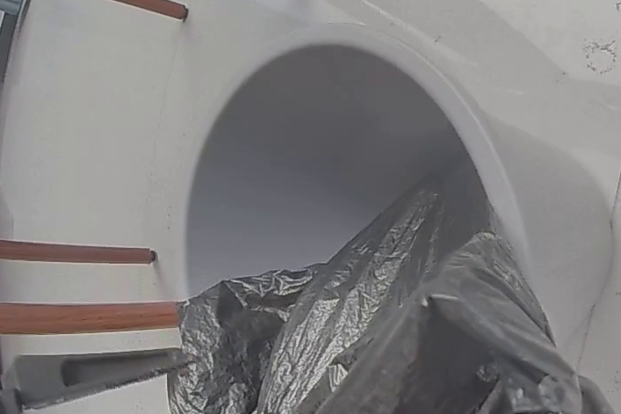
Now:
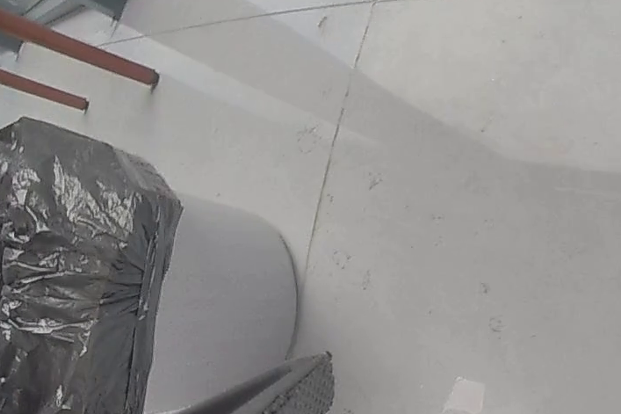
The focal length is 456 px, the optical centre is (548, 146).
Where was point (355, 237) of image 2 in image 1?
out of view
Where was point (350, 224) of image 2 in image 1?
out of view
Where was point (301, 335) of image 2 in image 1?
[612, 273]
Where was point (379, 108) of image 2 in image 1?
out of view
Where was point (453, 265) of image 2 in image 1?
out of view
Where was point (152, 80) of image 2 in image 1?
out of view
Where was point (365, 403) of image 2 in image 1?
out of view
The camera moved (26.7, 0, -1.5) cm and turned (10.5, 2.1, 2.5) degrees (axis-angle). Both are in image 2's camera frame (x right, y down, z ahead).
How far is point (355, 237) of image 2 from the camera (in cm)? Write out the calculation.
Same point in image 1: out of view, so can't triangulate
Depth by eye ≈ 37.0 cm
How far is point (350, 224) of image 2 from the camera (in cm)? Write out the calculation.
Same point in image 1: out of view, so can't triangulate
Depth by eye ≈ 37.5 cm
